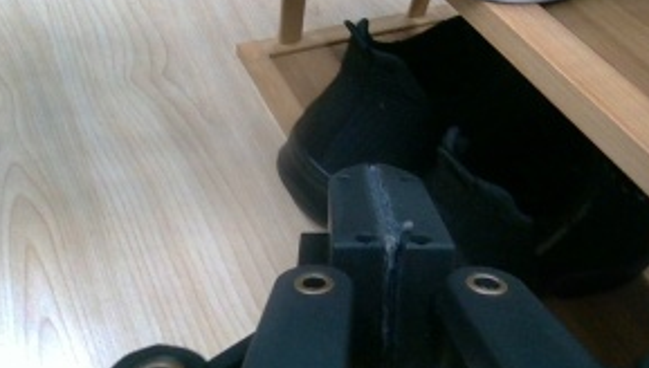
Q: Answer this for the image: the spot at pixel (317,48) closer to the camera than the spot at pixel (88,272)?
A: Nope
Q: Answer this for the image: the spot at pixel (607,330) closer to the camera than the spot at pixel (587,187)?
A: Nope
Q: Answer this for the image: the black shoes at (364,129) closer to the camera than the spot at pixel (333,328)?
A: Nope
Q: The spot at pixel (647,221) is less than 20 inches from camera, true?
A: Yep
Q: What's the length of the vector from the spot at pixel (333,328) to the black shoes at (364,129)?
A: Approx. 8 inches
Q: In this picture, how far from the camera is the spot at pixel (427,54)?
A: Approx. 12 inches
